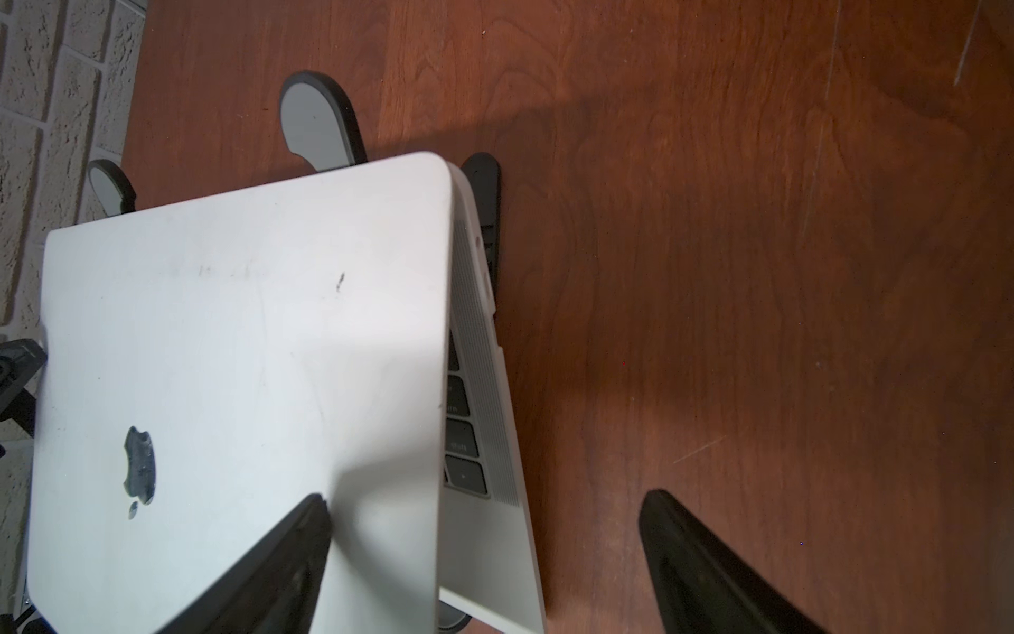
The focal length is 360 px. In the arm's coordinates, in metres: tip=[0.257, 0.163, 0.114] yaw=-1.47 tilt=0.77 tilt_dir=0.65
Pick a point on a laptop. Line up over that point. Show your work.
Laptop: pixel (258, 373)
Spot straight below the gripper: (582, 447)
Offset right in the picture ≈ -0.077 m
Offset up in the picture ≈ 0.034 m
Picture right, in the arm's axes = (cos(yaw), sin(yaw)) = (cos(-1.47), sin(-1.47)) = (0.101, -0.995)
Picture up, in the arm's axes = (-sin(yaw), cos(yaw)) = (0.995, 0.101)
Move = offset right · picture right + offset up · picture up = -0.077 · (0.101, -0.995) + 0.034 · (0.995, 0.101) = (0.026, 0.080) m
New position = tip + move = (0.257, 0.163) + (0.026, 0.080) = (0.283, 0.243) m
Distance to move = √(0.026² + 0.080²) = 0.084 m
Lined up before the move (within 0.02 m)? 0.084 ≥ 0.02, so no
